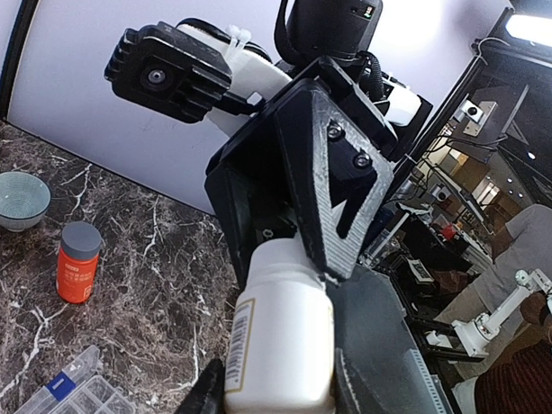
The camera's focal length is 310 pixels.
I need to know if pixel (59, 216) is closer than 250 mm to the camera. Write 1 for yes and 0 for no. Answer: 0
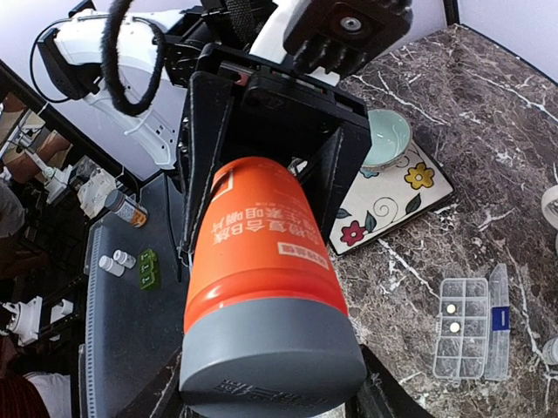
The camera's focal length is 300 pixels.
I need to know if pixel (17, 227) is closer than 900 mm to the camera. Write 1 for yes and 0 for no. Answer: 0
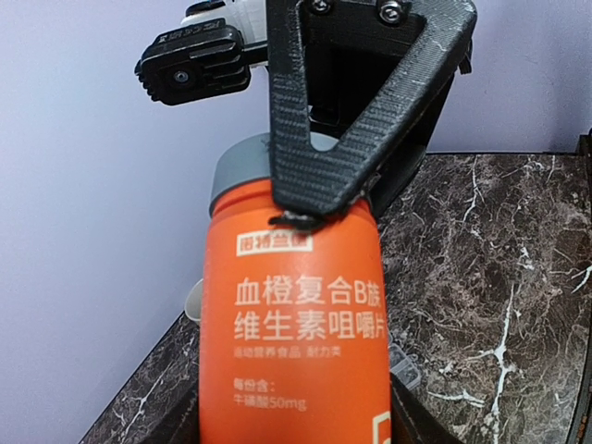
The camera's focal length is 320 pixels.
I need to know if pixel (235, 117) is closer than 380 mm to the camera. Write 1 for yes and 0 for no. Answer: 0
